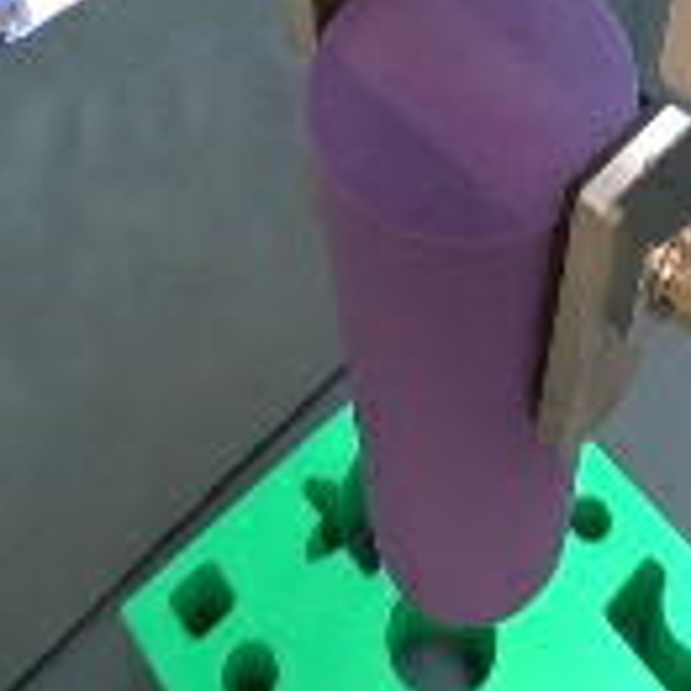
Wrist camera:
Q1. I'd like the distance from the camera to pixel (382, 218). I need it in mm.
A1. 111 mm

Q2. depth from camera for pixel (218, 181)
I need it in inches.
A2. 19.0 in

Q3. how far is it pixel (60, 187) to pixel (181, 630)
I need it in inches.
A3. 7.1 in

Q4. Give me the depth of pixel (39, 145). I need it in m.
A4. 0.434 m

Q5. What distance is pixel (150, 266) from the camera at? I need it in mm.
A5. 461 mm

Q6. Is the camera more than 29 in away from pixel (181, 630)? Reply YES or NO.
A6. NO

